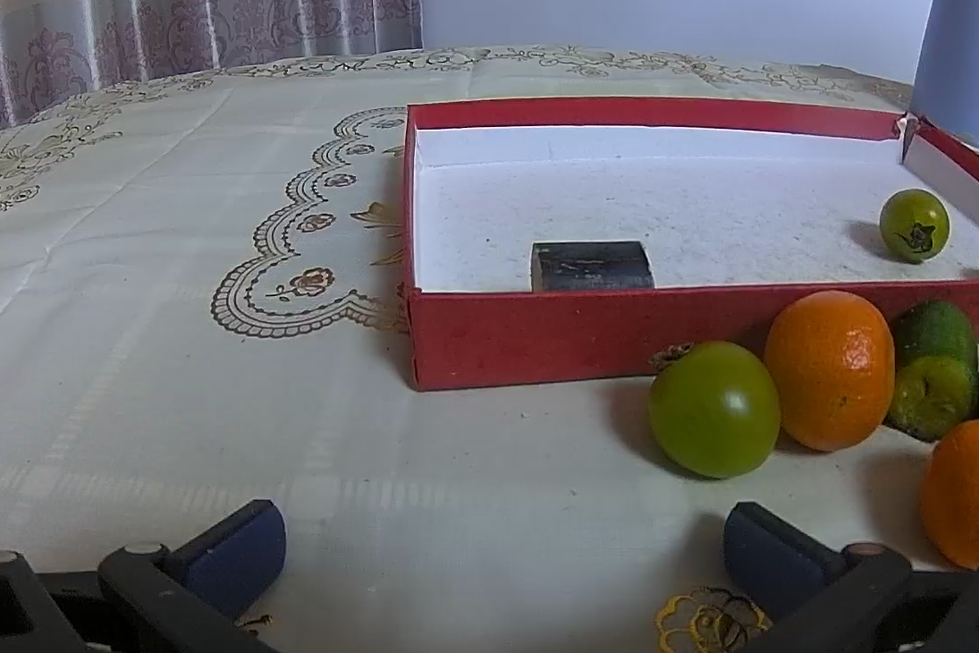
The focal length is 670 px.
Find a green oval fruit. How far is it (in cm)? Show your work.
Position in the image: (715, 404)
Endpoints: (665, 451), (769, 373)
Size in the image = sqrt((769 - 665)^2 + (451 - 373)^2) = 130 px
True size ≈ 3.3 cm
Distance from the camera = focal length * true size / size in the image = 670 * 3.3 / 130 = 17.0 cm
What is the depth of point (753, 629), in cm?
12.8
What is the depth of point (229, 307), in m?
0.236
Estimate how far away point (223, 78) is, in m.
0.543
